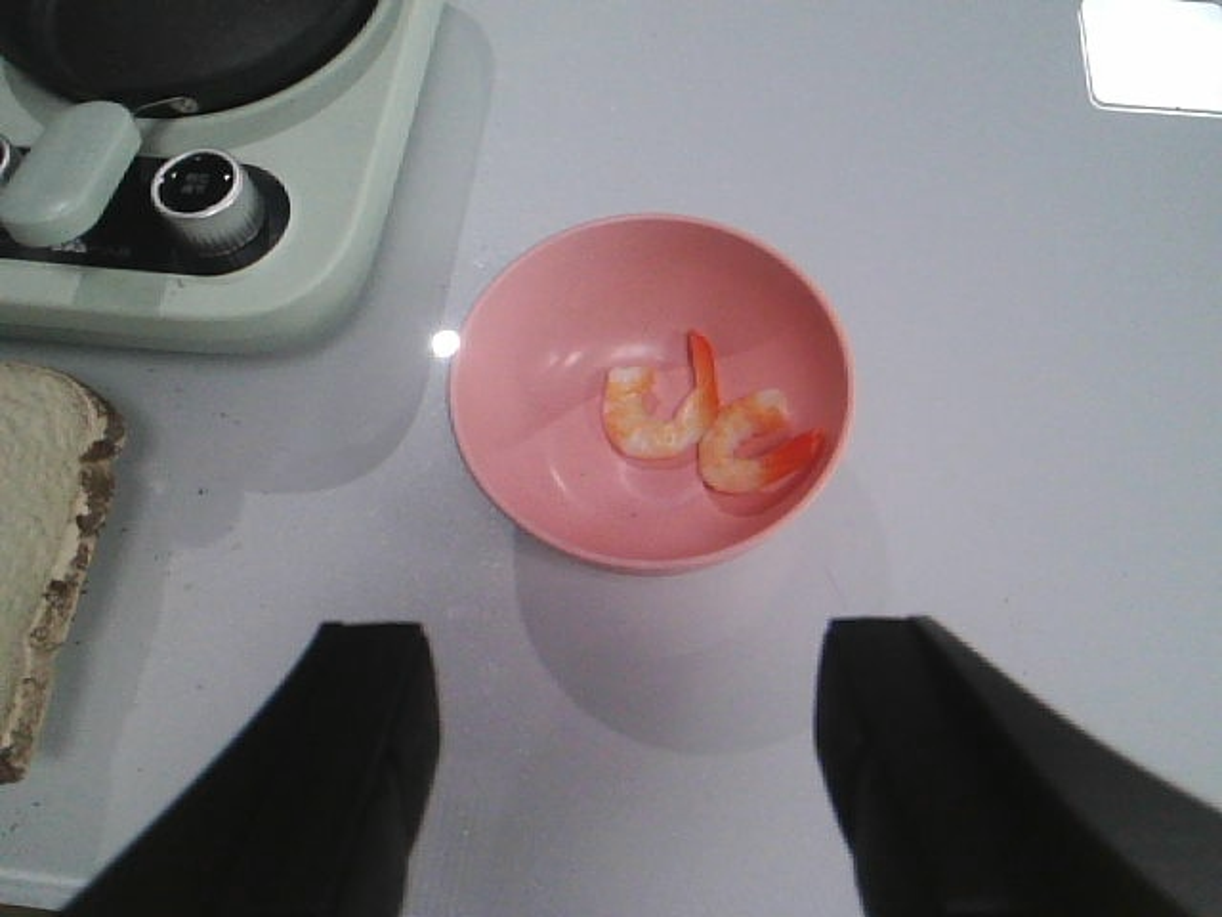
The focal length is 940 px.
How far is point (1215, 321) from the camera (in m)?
0.38
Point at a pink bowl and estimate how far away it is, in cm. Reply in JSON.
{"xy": [608, 295], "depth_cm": 35.5}
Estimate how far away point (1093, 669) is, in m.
0.33
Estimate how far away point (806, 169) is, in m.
0.42
